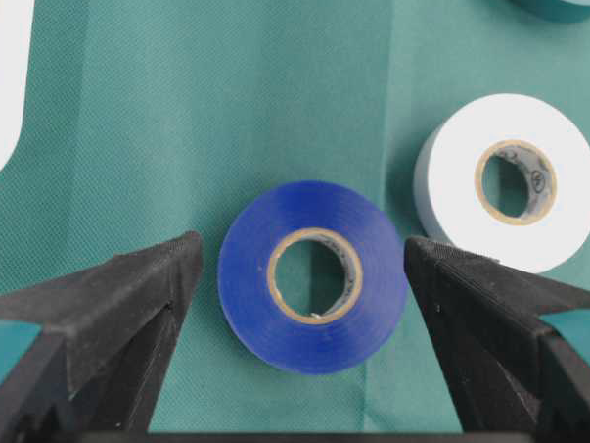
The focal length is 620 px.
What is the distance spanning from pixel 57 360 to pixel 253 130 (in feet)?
0.565

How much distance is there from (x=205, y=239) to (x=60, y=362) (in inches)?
5.89

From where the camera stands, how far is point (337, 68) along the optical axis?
0.869ft

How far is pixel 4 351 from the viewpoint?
0.092 metres

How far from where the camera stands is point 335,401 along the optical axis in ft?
0.792

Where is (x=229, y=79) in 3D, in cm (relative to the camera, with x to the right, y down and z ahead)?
(-2.7, -5.8, 25.6)

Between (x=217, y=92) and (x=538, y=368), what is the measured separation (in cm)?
18.9

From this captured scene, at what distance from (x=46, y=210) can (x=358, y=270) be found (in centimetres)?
12.0

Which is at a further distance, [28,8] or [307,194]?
[307,194]

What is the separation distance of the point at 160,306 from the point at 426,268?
2.51 inches

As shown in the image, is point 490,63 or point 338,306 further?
point 490,63

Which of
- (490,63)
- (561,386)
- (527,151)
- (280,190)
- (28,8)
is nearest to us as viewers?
(561,386)

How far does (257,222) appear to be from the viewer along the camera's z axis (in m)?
0.227

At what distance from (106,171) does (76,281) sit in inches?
5.05

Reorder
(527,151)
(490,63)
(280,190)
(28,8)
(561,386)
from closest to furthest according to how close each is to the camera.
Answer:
1. (561,386)
2. (28,8)
3. (280,190)
4. (527,151)
5. (490,63)

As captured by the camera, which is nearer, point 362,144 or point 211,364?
point 211,364

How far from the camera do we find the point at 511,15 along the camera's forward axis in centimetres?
28.5

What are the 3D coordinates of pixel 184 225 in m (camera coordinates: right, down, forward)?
(-0.043, 0.002, 0.242)

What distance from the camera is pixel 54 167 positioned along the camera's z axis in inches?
9.33

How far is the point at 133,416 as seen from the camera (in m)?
0.126

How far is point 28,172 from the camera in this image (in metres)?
0.235

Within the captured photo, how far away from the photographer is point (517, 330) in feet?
0.330

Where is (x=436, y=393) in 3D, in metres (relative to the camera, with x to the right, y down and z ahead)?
(0.057, 0.069, 0.250)
